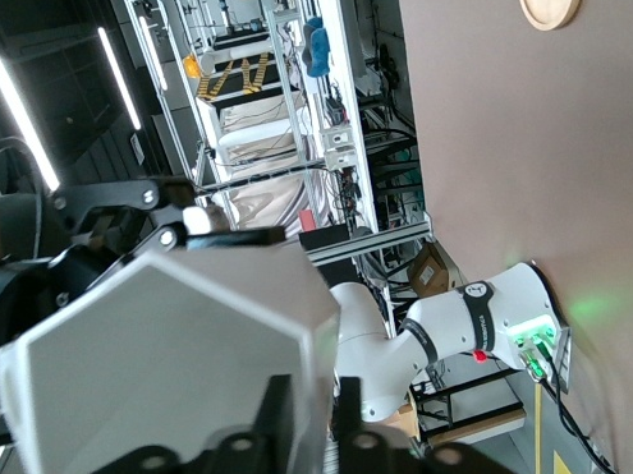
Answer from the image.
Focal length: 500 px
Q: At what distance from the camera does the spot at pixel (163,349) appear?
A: 16.3 centimeters
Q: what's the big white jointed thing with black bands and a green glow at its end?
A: it's a robot arm.
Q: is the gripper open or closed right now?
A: it looks open
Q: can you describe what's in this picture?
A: it's a tilted view of a robotics workspace with a white jointed arm, a plain tabletop, metal framing, lots of cables and bright strip lights.
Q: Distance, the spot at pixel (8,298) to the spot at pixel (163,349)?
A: 13.4 centimeters
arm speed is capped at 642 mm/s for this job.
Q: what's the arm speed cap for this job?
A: the arm speed is capped at 642 mm/s.
